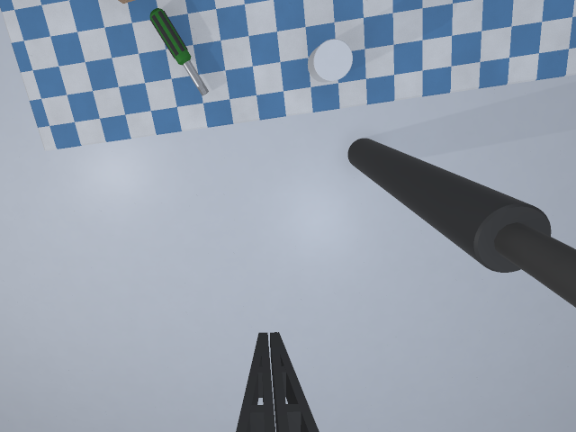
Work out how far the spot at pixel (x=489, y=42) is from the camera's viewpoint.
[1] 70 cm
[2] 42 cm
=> 2
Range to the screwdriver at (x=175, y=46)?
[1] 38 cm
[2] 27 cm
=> 1
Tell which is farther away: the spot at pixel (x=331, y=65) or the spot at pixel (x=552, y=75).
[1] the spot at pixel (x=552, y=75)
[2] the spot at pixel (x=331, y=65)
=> 1
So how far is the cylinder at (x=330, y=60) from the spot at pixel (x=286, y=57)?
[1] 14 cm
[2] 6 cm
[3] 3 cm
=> 2
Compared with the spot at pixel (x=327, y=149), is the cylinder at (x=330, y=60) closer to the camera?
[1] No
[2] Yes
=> 2
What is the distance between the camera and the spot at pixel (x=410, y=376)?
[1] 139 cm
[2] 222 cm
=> 1
